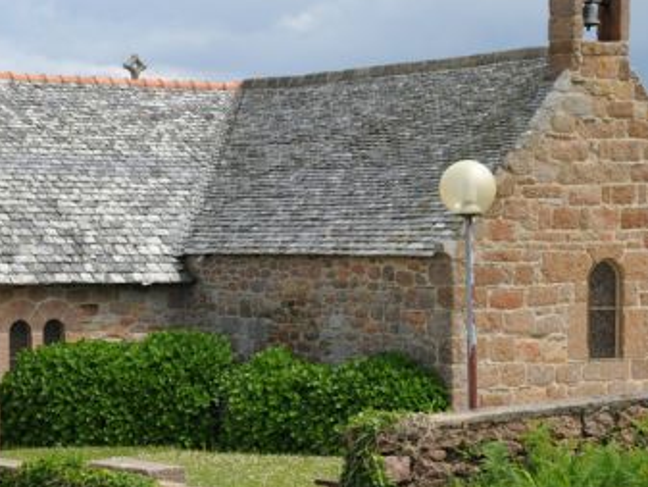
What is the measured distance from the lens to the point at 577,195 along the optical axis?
76.8 ft

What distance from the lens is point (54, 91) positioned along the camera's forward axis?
94.7 feet

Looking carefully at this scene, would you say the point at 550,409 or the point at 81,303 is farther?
the point at 81,303

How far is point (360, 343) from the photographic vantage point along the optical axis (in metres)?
23.7

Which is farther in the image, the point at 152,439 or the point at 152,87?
the point at 152,87

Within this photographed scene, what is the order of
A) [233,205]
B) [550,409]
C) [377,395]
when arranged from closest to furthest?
1. [550,409]
2. [377,395]
3. [233,205]

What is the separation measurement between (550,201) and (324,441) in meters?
4.26

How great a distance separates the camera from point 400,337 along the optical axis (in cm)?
2306

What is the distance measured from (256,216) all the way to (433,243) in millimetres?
4329

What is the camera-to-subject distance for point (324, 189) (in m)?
25.7

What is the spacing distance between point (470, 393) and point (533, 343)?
464 cm

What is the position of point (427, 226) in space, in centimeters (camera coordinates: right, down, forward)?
(133, -22, 2304)

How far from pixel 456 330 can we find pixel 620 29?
4.79m

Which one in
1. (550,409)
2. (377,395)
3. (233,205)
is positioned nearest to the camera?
(550,409)

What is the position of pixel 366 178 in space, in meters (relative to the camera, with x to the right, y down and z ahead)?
(0.60, -0.92, 25.24)

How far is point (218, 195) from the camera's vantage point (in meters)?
27.4

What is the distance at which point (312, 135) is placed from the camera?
27.3 metres

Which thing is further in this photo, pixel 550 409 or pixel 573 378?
pixel 573 378

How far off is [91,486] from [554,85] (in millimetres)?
11407

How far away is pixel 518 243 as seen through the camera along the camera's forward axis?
22.9 meters

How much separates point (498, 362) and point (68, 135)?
8.67 m

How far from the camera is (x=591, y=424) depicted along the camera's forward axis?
1276 centimetres

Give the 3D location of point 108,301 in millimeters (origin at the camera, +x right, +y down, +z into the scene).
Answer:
(-3107, 832, 25903)
